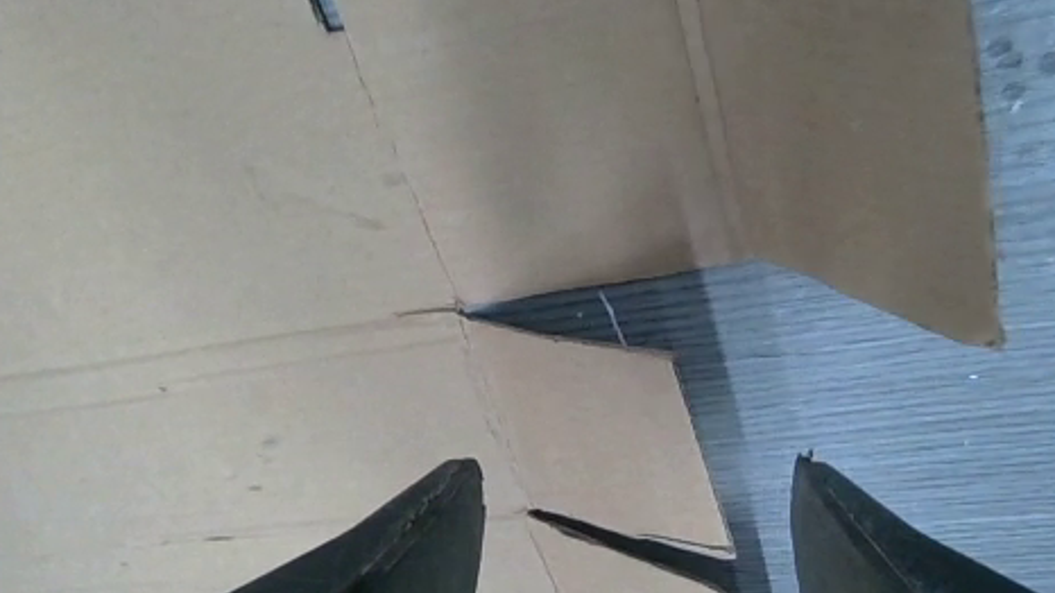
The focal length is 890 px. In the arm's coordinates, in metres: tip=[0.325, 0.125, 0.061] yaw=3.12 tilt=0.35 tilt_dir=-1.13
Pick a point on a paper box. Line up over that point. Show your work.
Paper box: at (650, 41)
Where the gripper would land: (668, 332)
Error right in the picture ~ -0.003 m
Error up in the picture ~ 0.060 m
Picture right, in the arm's axes = (cos(yaw), sin(yaw)) = (cos(3.12), sin(3.12)) = (-1.000, 0.022)
Picture up, in the arm's axes = (-sin(yaw), cos(yaw)) = (-0.022, -1.000)
Move = error right * picture right + error up * picture up = -0.003 * (-1.000, 0.022) + 0.060 * (-0.022, -1.000) = (0.002, -0.060) m
Target = tip + move = (0.325, 0.125) + (0.002, -0.060) = (0.327, 0.065) m
Distance to move = sqrt(0.002**2 + (-0.060)**2) = 0.060 m
Lined up before the move (within 0.02 m)? 0.060 >= 0.02, so no
